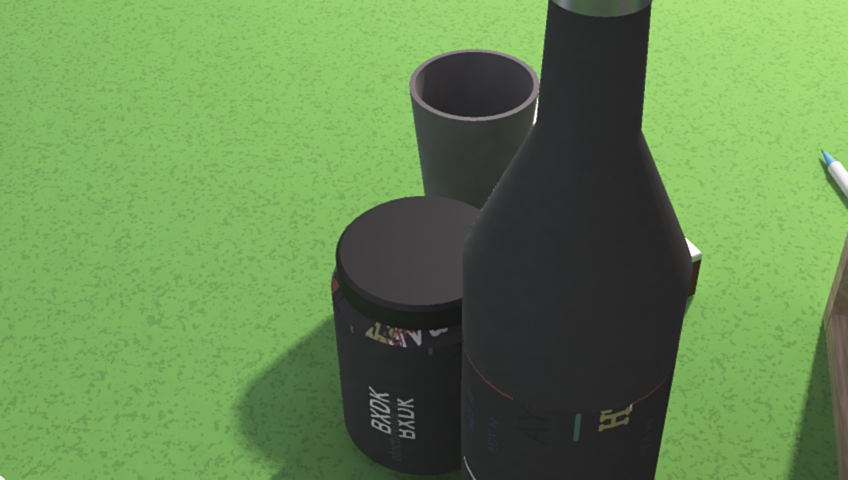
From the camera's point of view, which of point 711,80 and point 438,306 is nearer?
point 438,306

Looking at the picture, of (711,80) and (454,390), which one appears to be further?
(711,80)

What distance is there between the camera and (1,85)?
0.804 m

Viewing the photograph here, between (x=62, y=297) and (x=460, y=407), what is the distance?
0.260 metres

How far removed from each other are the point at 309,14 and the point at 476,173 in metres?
0.333

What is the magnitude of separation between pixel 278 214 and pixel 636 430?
351 mm

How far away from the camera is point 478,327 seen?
14.69 inches

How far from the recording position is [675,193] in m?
0.696

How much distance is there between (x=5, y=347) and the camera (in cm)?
60.8

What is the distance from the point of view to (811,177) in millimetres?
705

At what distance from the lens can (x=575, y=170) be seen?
333mm

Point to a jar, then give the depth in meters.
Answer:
[403, 332], 0.476 meters

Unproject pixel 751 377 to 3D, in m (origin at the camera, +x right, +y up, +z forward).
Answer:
(0.168, -0.071, 0.581)

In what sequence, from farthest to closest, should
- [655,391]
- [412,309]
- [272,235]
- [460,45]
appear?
[460,45], [272,235], [412,309], [655,391]

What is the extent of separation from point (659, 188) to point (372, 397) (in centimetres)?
20.3

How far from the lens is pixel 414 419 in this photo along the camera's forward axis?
0.505 metres

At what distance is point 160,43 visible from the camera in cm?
84.3

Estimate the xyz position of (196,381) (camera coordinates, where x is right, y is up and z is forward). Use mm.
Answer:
(-118, -73, 587)
